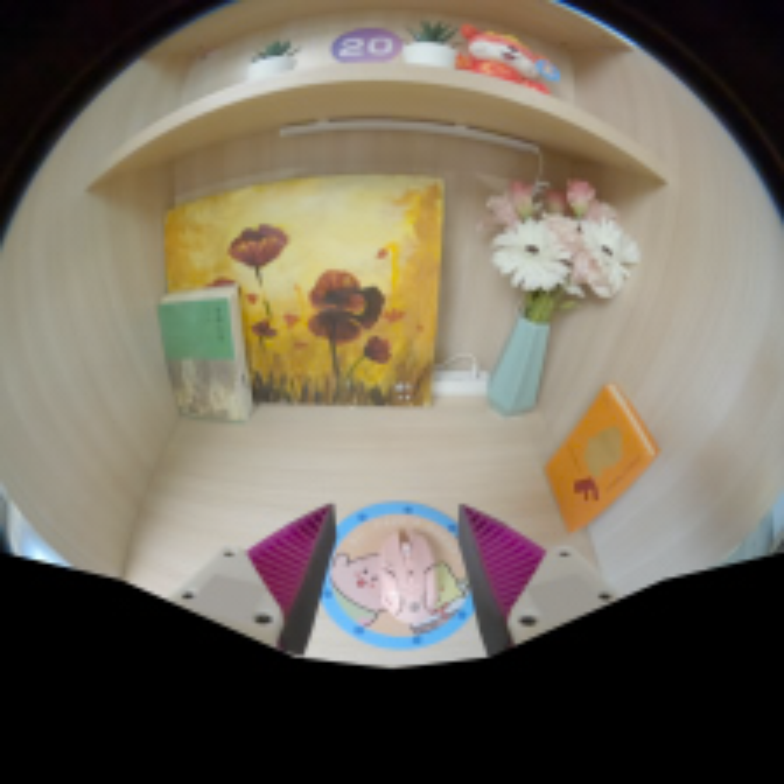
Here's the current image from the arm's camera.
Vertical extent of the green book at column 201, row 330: 23.1 cm
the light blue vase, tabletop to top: 19.5 cm
